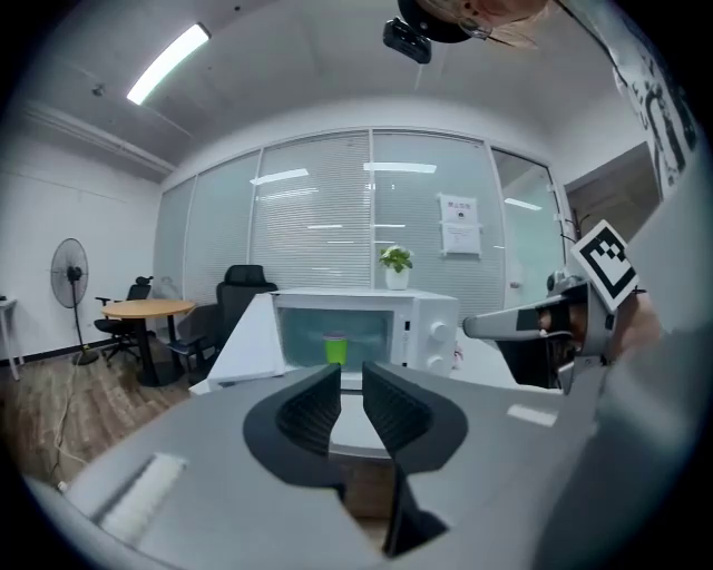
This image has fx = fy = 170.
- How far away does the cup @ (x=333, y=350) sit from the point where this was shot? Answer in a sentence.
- It's roughly 42.4 centimetres from the lens.
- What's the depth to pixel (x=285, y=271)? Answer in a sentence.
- It's about 132.7 centimetres away.
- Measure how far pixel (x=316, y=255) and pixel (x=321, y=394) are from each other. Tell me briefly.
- Best guess: 126.3 centimetres.
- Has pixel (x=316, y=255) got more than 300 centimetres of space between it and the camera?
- no
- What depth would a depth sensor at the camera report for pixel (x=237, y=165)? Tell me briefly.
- 138.6 centimetres from the camera.
